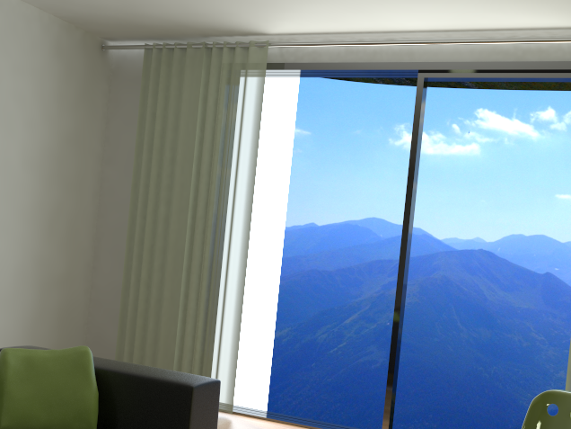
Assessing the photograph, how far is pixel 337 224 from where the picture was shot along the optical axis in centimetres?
1143

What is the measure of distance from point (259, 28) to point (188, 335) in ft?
7.10

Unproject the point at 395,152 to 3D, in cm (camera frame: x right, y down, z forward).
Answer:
(156, -88, 1144)

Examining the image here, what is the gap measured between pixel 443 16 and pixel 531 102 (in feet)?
22.0

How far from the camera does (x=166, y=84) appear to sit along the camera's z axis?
5.86 m

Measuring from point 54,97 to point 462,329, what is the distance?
7.22m

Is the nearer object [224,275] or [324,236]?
[224,275]

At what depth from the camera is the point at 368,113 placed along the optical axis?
11507 mm

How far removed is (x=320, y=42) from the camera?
538cm

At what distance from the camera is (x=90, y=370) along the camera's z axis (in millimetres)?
3158

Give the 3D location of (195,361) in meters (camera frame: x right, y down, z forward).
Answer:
(-0.64, 1.04, 5.55)

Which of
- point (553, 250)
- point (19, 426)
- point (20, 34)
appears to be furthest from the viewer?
point (553, 250)

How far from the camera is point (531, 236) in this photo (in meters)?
10.9

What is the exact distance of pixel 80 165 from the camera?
5921 millimetres

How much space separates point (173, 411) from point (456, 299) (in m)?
8.49

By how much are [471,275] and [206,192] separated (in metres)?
6.35

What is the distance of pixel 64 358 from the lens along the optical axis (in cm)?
319

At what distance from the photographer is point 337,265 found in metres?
11.4

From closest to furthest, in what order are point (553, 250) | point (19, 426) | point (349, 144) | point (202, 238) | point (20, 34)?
point (19, 426)
point (20, 34)
point (202, 238)
point (553, 250)
point (349, 144)

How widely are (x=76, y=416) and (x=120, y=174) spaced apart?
128 inches

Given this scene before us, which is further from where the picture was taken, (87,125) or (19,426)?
(87,125)

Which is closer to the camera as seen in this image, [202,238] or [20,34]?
[20,34]

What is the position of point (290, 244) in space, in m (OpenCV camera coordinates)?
(0.07, 0.42, 11.31)
